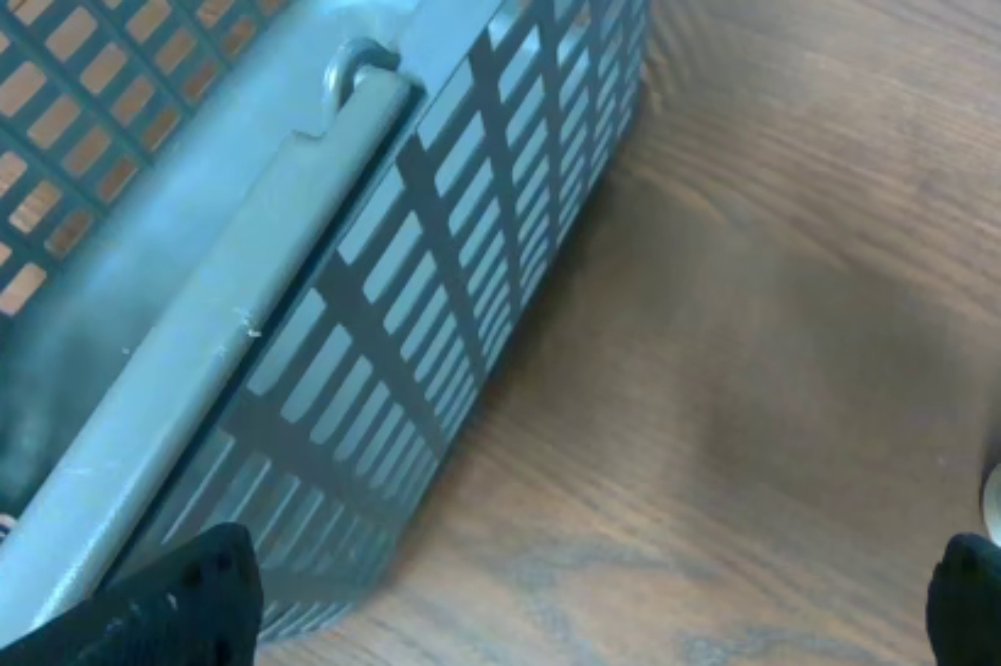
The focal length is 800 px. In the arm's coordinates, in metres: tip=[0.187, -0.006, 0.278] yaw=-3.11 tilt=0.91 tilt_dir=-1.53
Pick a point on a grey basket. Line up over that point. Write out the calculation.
Grey basket: pixel (57, 411)
Spot straight below the gripper: (602, 657)
Offset right in the image: about -0.276 m
Offset up in the image: about 0.112 m
Image right, in the arm's axes = (cos(yaw), sin(yaw)) = (cos(-3.11), sin(-3.11)) = (-1.000, -0.032)
Image up, in the arm's axes = (-sin(yaw), cos(yaw)) = (0.032, -1.000)
Move = offset right * image right + offset up * image up = -0.276 * (-1.000, -0.032) + 0.112 * (0.032, -1.000) = (0.280, -0.103) m
Target = tip + move = (0.187, -0.006) + (0.280, -0.103) = (0.467, -0.109) m
Distance to move = sqrt(0.280^2 + (-0.103)^2) = 0.298 m
Already lined up (within 0.02 m)? 0.298 >= 0.02, so no
